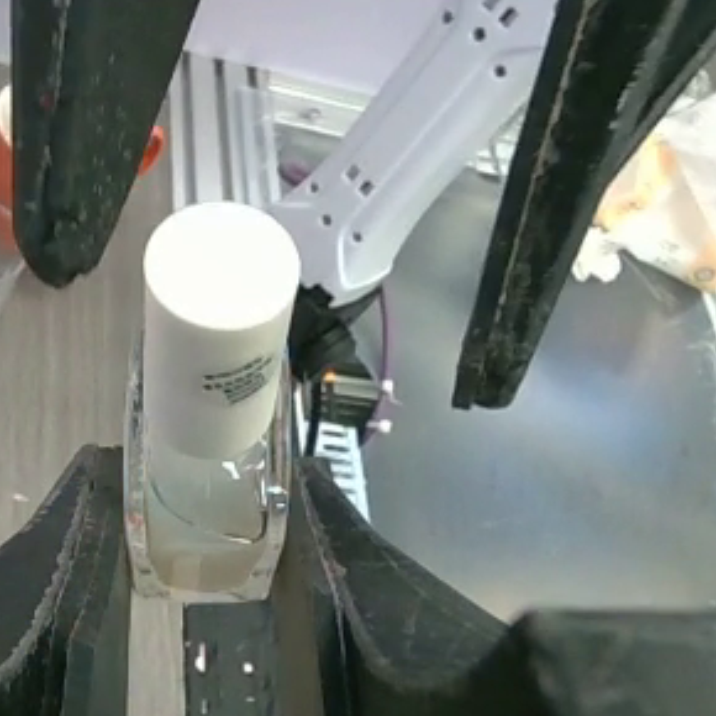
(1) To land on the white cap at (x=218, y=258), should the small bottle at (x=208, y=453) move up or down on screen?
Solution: up
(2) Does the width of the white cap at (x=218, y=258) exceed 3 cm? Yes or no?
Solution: No.
